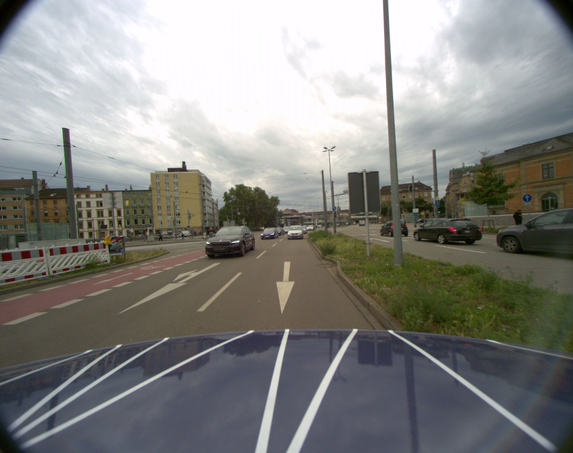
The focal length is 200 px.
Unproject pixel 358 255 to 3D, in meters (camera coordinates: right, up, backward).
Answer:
(3.13, -1.17, -8.95)

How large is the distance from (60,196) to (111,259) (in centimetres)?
8768

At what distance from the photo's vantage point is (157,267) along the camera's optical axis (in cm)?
899

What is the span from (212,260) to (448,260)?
34.0 feet

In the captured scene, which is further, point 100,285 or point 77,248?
point 77,248

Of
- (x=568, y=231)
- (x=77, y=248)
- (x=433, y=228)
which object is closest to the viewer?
(x=568, y=231)

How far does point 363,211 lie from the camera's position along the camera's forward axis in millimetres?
7622

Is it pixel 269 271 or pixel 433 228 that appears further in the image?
pixel 433 228

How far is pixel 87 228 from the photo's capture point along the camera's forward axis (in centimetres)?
6683

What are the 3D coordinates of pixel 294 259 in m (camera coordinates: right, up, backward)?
(0.32, -1.49, -9.66)

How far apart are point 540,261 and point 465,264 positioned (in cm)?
279

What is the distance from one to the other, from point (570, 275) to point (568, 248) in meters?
1.44

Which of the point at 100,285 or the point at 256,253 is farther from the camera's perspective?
the point at 256,253

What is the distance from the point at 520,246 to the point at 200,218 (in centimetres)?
7632

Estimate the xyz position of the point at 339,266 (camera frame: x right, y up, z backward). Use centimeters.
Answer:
(186, -137, -728)

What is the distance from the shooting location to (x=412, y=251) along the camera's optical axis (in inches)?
400

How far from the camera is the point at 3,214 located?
6318 cm

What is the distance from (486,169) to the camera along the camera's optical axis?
18.5 metres

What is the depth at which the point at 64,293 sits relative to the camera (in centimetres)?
567

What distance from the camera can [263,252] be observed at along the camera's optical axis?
1266cm

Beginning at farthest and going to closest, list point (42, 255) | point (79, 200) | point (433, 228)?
point (79, 200) > point (433, 228) > point (42, 255)

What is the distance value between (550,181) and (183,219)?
8874 cm

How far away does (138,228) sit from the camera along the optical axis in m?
69.0
